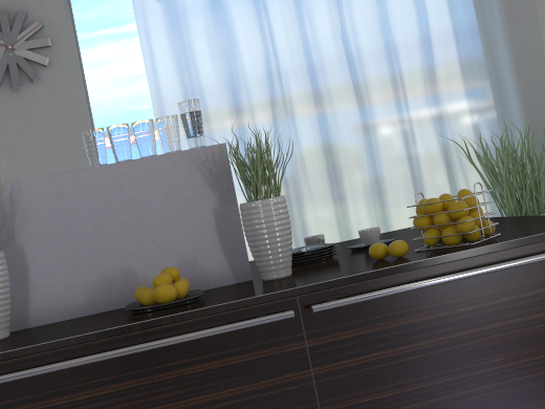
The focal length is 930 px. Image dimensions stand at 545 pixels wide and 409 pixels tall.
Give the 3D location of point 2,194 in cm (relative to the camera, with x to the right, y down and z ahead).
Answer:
(-82, -3, 278)

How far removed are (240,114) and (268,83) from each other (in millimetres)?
277

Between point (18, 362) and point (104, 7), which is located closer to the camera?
point (18, 362)

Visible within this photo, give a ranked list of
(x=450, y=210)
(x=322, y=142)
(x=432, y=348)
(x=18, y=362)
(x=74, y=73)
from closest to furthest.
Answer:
(x=18, y=362) < (x=432, y=348) < (x=450, y=210) < (x=74, y=73) < (x=322, y=142)

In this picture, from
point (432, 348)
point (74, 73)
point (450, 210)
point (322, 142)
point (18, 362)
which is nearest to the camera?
point (18, 362)

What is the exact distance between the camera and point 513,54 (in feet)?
21.7

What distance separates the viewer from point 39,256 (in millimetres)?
2807

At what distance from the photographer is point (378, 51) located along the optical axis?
6272mm

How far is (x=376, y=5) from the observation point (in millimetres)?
6277

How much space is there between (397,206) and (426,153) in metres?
0.41

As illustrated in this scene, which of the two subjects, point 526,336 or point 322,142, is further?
point 322,142

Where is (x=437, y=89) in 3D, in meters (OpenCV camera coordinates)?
(1.13, -0.79, 6.43)

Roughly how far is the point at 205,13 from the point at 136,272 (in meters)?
3.40

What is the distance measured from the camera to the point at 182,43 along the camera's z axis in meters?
5.95

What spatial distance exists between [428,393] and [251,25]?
386cm

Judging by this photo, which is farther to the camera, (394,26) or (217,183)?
(394,26)

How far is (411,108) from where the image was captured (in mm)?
6382

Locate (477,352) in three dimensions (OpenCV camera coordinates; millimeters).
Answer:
(568, 412, 2661)

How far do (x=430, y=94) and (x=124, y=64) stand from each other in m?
2.07

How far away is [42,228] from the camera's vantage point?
281 cm

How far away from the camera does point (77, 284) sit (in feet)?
9.30

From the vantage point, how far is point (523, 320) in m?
2.70

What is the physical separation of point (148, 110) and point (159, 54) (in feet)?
1.30
